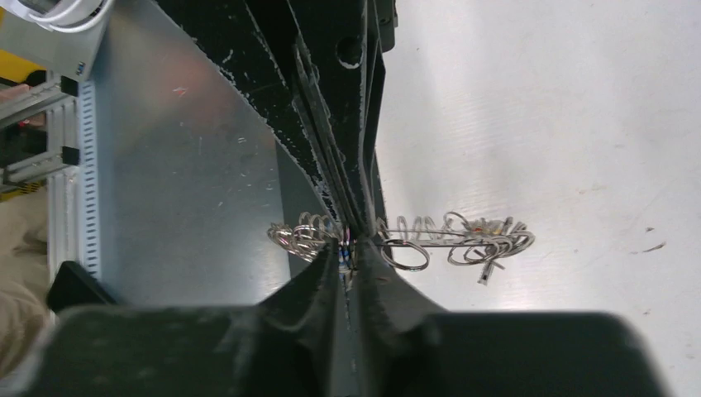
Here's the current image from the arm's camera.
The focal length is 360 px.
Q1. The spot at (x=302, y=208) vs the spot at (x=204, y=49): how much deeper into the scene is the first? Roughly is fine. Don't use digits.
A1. thirty-three centimetres

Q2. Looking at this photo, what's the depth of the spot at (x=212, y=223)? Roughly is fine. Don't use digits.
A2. forty-eight centimetres

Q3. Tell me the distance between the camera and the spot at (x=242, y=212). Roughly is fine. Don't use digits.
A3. forty-six centimetres

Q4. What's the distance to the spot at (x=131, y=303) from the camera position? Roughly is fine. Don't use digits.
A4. fifty-two centimetres

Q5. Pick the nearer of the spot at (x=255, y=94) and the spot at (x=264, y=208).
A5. the spot at (x=255, y=94)

